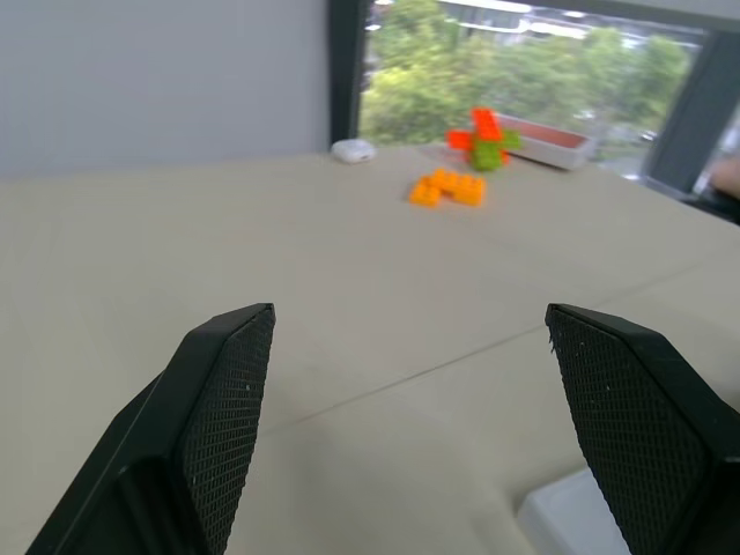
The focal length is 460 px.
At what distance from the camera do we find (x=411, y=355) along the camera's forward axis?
11.77 inches

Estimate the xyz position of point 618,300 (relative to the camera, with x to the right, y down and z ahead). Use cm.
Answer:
(20.3, 1.7, 37.3)

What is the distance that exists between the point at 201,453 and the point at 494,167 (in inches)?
22.48

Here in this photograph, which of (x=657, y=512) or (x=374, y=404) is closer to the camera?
(x=657, y=512)

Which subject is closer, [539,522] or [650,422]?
[650,422]

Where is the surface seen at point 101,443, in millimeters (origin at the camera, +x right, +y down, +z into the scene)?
(-36, 22, 59)

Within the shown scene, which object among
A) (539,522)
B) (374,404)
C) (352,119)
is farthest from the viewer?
(352,119)

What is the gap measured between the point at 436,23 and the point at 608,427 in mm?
914

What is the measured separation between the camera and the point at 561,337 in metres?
0.098

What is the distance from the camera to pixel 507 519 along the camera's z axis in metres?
0.212

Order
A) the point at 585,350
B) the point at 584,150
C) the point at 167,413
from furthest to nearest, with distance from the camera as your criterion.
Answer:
the point at 584,150, the point at 585,350, the point at 167,413

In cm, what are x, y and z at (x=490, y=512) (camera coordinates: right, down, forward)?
(5.7, 11.1, 21.4)

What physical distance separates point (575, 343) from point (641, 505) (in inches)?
1.23

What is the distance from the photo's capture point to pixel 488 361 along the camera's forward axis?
11.81 inches

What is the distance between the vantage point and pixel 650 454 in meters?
0.067

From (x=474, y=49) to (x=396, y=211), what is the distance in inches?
23.88

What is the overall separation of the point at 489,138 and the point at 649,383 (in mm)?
551

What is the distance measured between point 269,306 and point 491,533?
0.170 meters

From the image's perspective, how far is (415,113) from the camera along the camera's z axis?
0.889m

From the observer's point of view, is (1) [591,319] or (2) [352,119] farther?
(2) [352,119]

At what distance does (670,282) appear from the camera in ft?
1.330

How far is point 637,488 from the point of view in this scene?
69mm

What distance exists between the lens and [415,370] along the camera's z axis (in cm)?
28.9
